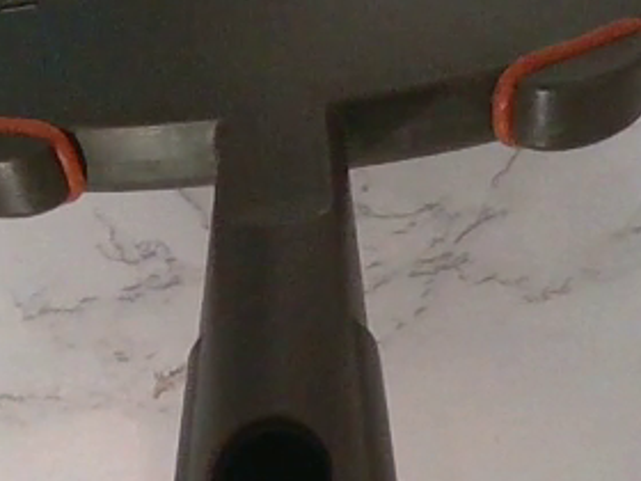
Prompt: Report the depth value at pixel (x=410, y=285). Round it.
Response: 9 inches

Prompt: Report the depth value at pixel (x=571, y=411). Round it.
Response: 8 inches

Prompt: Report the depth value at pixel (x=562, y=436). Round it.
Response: 8 inches

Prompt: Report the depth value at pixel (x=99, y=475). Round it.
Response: 9 inches

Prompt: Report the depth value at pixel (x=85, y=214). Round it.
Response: 10 inches

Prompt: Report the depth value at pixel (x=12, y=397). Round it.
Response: 9 inches

